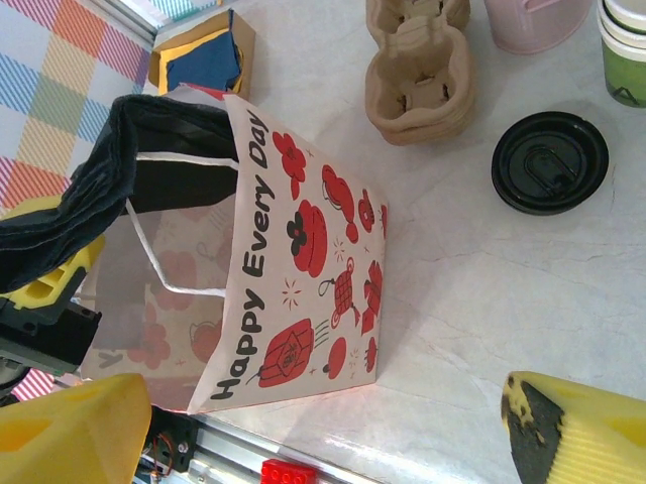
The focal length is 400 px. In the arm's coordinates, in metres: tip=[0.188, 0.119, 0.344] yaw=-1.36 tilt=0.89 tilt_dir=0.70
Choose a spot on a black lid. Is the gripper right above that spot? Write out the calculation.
Black lid: pixel (550, 158)
Going straight down, the gripper lands at: (504, 371)
Error right in the picture: about 0.069 m
Error up in the picture: about 0.187 m
Picture right, in the arm's axes = (cos(yaw), sin(yaw)) = (cos(-1.36), sin(-1.36)) = (0.209, -0.978)
Picture up, in the arm's axes = (-sin(yaw), cos(yaw)) = (0.978, 0.209)
Move = error right * picture right + error up * picture up = 0.069 * (0.209, -0.978) + 0.187 * (0.978, 0.209) = (0.197, -0.028) m
Target = tip + move = (0.188, 0.119) + (0.197, -0.028) = (0.385, 0.091) m
Distance to move = sqrt(0.197^2 + (-0.028)^2) = 0.199 m
Lined up (within 0.02 m)? 0.199 >= 0.02, so no
